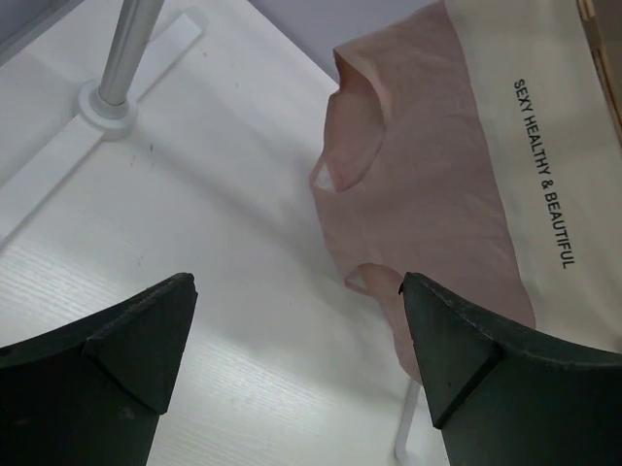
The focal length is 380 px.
the pink fabric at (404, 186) lateral displacement from the gripper axis (m; positive means right) ... 0.089
the pink fabric depth along approach from the gripper tips (m) ... 0.170
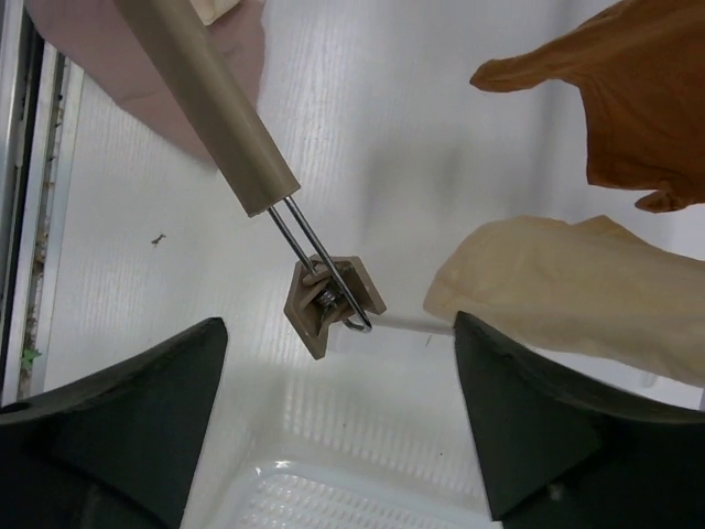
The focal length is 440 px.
the pink fabric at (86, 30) lateral displacement from the gripper axis (m; positive means right) ... -0.199
the pink fabric depth along approach from the gripper tips (m) ... 0.272
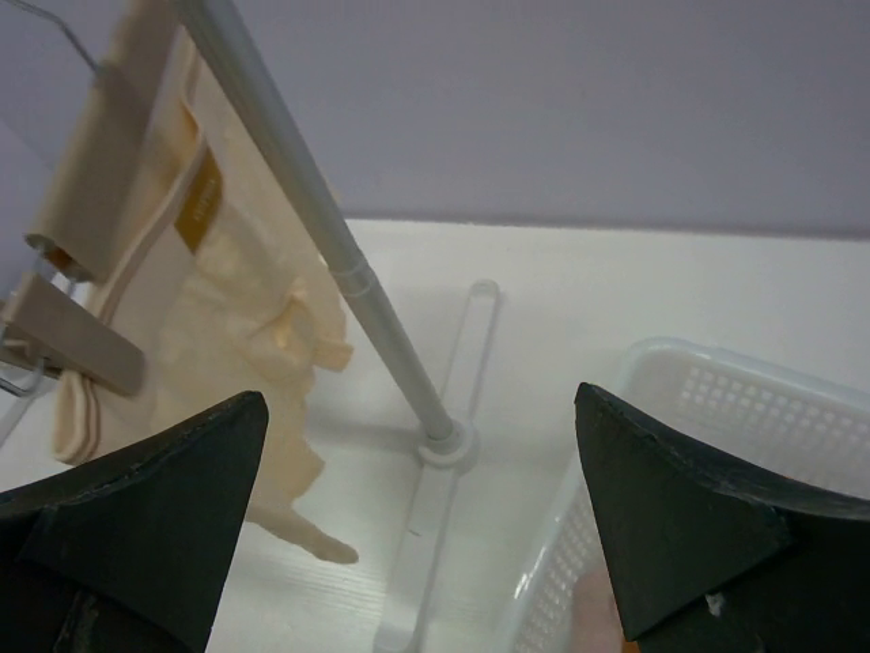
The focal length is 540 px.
the basket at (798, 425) lateral displacement from the gripper axis (m; positive means right) ... 0.276
the basket depth along approach from the gripper tips (m) ... 0.119
